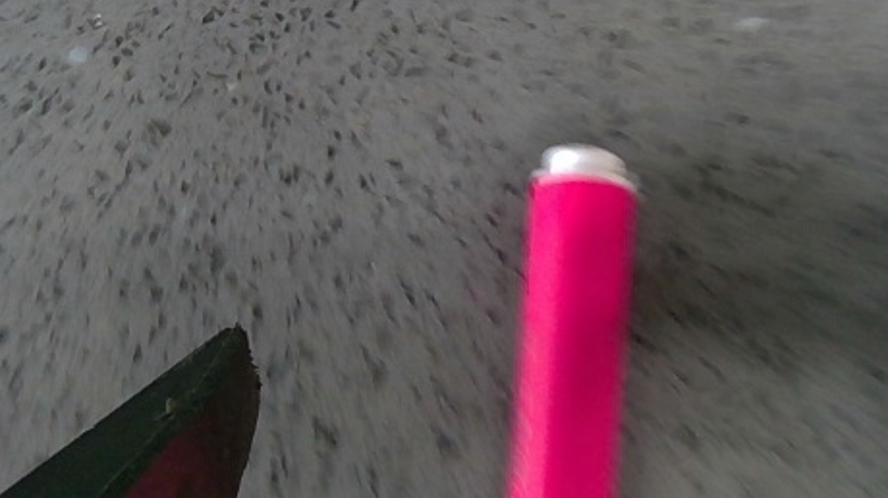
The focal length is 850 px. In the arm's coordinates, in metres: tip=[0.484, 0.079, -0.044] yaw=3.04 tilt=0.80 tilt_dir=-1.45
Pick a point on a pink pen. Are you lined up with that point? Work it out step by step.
Pink pen: pixel (564, 371)
Spot straight below the gripper: (615, 357)
Gap right in the image ≈ -0.007 m
Gap up in the image ≈ -0.003 m
Image right, in the arm's axes = (cos(yaw), sin(yaw)) = (cos(3.04), sin(3.04)) = (-0.995, 0.101)
Image up, in the arm's axes = (-sin(yaw), cos(yaw)) = (-0.101, -0.995)
Move = gap right · image right + gap up · image up = -0.007 · (-0.995, 0.101) + (-0.003) · (-0.101, -0.995) = (0.007, 0.002) m
Goal = tip + move = (0.484, 0.079) + (0.007, 0.002) = (0.491, 0.081) m
Length of the move = √(0.007² + 0.002²) = 0.007 m
Lined up (within 0.02 m)? 0.007 < 0.02, so yes
